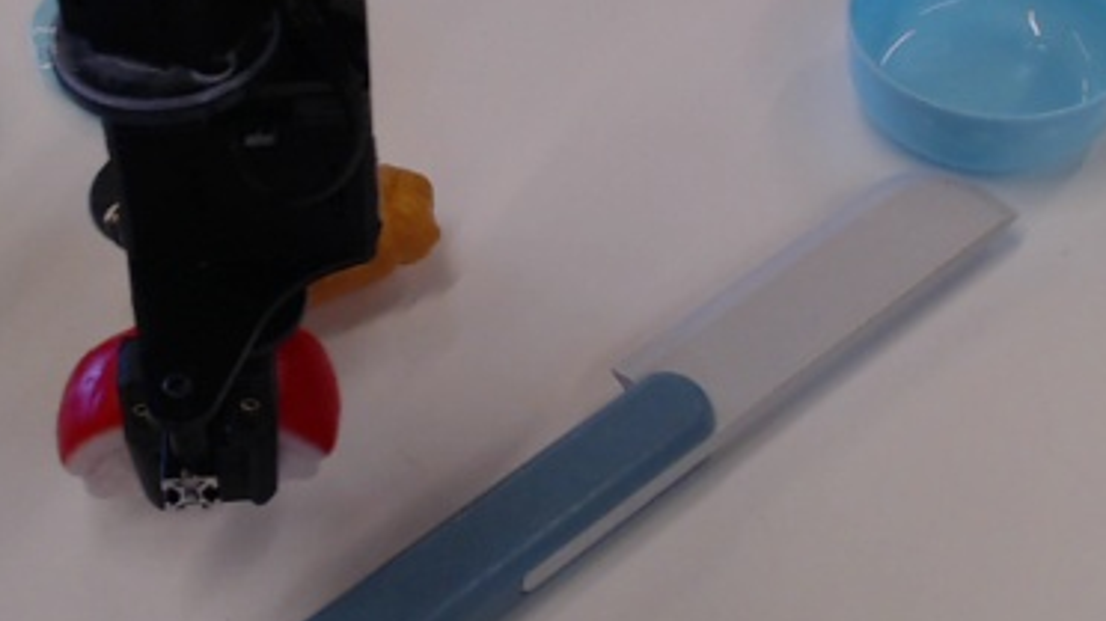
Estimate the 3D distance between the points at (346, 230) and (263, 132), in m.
0.029
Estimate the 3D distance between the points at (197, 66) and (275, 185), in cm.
3.2
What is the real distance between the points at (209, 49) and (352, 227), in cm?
4.9
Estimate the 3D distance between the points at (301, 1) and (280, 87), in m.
0.022
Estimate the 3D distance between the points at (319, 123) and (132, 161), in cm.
3.4
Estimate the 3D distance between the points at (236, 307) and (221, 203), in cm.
1.9
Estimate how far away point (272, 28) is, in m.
0.316
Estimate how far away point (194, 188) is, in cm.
32.5
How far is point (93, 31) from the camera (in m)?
0.306
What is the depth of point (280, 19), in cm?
32.0
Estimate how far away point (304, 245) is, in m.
0.337
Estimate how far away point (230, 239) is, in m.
0.335
